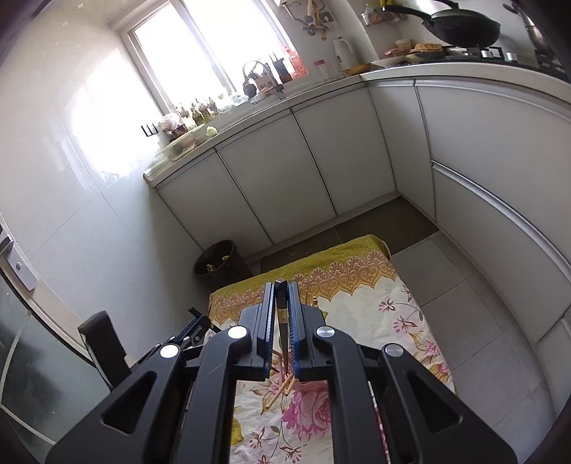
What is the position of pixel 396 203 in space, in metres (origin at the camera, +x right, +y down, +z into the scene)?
(0.699, -0.198, 1.201)

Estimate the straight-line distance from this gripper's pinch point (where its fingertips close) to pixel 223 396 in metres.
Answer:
0.08

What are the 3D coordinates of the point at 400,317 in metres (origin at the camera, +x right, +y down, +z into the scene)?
(0.277, 0.189, 0.434)

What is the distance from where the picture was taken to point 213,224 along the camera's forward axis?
46.38 inches

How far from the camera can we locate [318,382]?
14.64 inches

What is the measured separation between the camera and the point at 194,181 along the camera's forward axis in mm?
1031

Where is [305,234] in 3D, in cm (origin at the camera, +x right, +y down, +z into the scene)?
(14.1, -0.9, 129.5)

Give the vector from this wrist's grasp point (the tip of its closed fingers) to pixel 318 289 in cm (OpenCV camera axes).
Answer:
(10.4, 11.6, 48.6)

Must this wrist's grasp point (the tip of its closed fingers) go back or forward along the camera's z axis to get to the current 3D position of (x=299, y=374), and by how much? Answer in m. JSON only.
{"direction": "back", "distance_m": 0.064}

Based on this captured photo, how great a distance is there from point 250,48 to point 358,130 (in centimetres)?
103.7

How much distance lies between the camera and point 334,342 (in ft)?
0.23

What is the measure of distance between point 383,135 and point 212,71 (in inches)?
49.72

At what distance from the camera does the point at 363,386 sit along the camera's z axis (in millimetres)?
50

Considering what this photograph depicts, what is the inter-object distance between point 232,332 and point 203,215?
3.781ft

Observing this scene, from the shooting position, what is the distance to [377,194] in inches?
46.37

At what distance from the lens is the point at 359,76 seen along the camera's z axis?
78.6 cm

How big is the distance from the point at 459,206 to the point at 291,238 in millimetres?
918

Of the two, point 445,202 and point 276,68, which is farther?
point 276,68

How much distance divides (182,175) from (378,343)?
1079 millimetres

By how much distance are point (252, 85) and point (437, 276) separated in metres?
1.57

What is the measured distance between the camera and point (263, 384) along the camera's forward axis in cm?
45.2

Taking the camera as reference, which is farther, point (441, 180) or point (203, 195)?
point (203, 195)

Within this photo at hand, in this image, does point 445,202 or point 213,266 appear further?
point 213,266

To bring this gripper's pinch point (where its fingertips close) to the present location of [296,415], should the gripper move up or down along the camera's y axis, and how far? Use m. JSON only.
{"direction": "down", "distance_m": 0.352}

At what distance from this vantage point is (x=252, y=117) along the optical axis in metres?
0.89

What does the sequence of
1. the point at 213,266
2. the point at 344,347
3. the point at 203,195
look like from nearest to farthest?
the point at 344,347 → the point at 203,195 → the point at 213,266

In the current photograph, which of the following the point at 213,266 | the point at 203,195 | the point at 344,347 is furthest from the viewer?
the point at 213,266
